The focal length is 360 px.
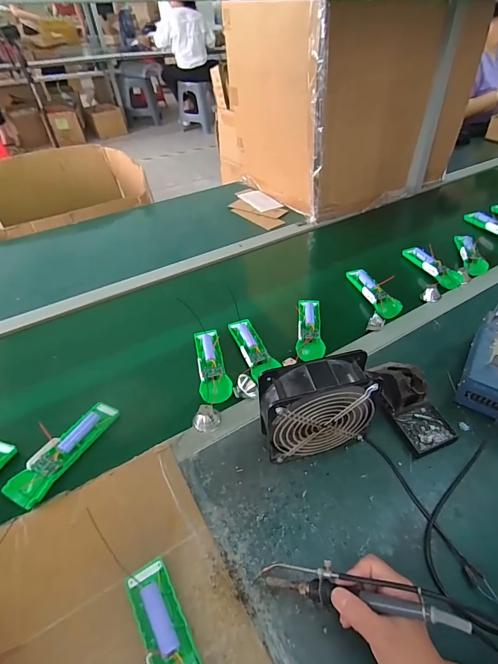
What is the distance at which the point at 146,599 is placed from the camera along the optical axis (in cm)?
36.7

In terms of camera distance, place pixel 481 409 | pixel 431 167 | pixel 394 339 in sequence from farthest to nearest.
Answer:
1. pixel 431 167
2. pixel 394 339
3. pixel 481 409

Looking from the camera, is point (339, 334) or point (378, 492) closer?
point (378, 492)

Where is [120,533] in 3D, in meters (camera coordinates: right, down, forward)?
(-0.148, 0.238, 0.439)

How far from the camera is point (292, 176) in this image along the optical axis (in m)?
0.92

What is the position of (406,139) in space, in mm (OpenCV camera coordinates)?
(394, -477, 866)

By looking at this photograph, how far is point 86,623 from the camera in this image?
379 millimetres

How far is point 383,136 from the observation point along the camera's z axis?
2.713ft

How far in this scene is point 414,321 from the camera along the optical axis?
25.99 inches

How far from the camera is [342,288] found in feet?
2.65

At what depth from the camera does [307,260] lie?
3.310 feet

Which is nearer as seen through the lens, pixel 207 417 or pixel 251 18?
pixel 207 417

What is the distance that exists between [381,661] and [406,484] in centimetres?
19.9

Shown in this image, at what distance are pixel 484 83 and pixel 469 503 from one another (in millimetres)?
1305

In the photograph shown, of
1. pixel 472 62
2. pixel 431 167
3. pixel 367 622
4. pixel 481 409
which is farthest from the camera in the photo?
pixel 431 167

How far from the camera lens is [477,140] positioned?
110.9 cm

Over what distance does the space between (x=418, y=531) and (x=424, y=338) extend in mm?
342

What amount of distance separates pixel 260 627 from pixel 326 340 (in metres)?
0.61

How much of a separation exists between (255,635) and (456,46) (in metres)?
1.05

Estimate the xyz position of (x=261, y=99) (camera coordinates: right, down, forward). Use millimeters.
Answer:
(35, -557, 875)

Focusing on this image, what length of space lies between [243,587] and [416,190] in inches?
39.69

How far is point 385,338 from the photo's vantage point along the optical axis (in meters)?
0.65
